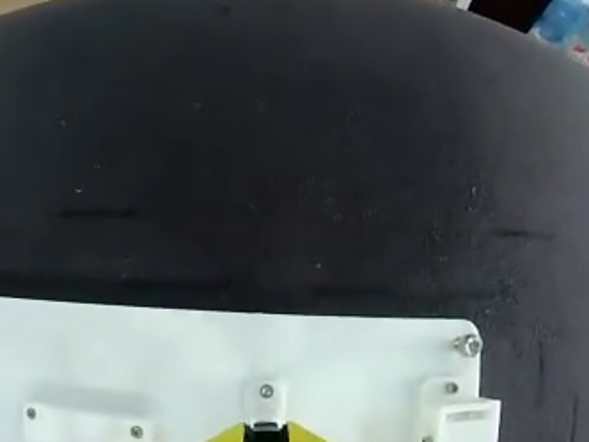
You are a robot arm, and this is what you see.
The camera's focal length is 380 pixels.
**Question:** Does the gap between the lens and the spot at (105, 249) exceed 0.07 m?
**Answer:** yes

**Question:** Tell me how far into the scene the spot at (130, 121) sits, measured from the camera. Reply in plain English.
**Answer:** Around 0.176 m.

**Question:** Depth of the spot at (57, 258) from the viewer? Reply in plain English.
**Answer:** Somewhere near 0.150 m.

